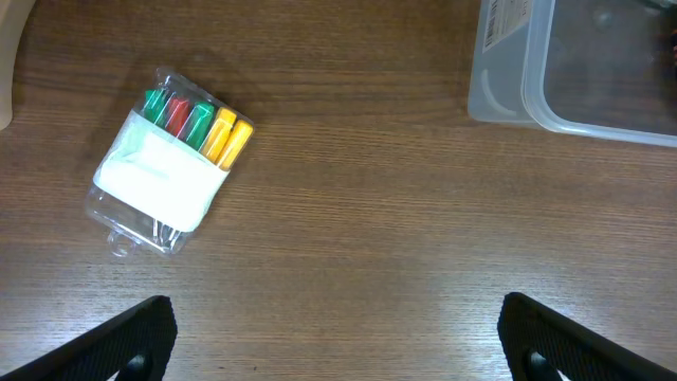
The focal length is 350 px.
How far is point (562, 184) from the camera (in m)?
0.255
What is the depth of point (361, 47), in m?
0.238
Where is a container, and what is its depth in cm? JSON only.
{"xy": [163, 169], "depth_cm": 21.5}
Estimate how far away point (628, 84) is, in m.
0.246
